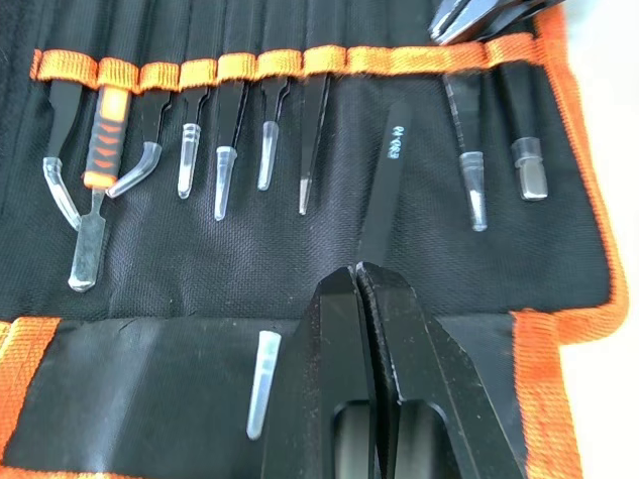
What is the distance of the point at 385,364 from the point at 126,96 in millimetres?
131

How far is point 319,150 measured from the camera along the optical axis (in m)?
0.130

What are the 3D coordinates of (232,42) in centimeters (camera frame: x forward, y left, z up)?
(14.3, 3.2, 7.2)

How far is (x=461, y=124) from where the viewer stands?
0.420ft

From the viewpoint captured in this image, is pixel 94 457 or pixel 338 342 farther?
pixel 94 457

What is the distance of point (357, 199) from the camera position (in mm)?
124

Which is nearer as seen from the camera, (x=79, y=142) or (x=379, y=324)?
(x=379, y=324)

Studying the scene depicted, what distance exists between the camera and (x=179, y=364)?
4.19 inches

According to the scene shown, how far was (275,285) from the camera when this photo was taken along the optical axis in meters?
0.119

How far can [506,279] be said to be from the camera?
11.2cm

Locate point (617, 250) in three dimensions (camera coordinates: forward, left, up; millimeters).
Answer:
(112, -86, -3)

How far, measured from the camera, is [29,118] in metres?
0.132

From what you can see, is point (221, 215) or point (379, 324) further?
point (221, 215)

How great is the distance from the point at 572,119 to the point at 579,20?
0.046 meters

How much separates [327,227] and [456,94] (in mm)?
63

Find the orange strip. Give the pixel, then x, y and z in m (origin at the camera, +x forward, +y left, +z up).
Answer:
(288,64), at (0.137, 0.011, 0.061)

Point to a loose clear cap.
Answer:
(261, 382)

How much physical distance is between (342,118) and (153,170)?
0.218 ft

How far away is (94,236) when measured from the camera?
4.94 inches
